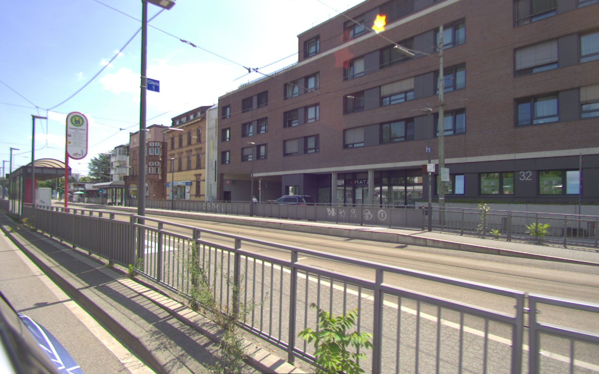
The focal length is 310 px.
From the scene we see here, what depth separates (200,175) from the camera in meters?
45.1

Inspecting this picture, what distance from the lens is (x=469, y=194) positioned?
781 inches

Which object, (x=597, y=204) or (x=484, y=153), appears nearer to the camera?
(x=597, y=204)

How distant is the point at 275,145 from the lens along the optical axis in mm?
33299

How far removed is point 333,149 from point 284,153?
6496 mm

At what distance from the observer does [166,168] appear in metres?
59.5

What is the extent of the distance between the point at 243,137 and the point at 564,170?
3012 cm

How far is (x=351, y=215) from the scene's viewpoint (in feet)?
48.2

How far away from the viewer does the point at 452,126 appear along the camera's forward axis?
69.1 feet

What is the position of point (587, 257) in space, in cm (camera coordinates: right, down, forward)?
(702, 167, 746)

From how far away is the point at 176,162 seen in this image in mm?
50918

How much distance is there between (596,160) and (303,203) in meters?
15.0

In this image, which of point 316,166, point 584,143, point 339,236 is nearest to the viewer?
point 339,236

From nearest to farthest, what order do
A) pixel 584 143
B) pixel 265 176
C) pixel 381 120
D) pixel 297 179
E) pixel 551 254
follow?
pixel 551 254, pixel 584 143, pixel 381 120, pixel 297 179, pixel 265 176

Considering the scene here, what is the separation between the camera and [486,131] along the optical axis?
19172 mm

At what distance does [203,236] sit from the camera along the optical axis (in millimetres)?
12557

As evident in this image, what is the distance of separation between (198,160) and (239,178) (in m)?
7.67

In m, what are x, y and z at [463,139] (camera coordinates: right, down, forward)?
(10.90, -2.90, 20.08)

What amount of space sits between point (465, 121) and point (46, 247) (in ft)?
86.8

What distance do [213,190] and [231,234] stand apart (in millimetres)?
30616

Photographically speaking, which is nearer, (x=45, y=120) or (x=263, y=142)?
(x=45, y=120)

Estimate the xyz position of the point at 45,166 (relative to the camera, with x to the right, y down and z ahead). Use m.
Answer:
(-14.03, -1.05, 17.48)
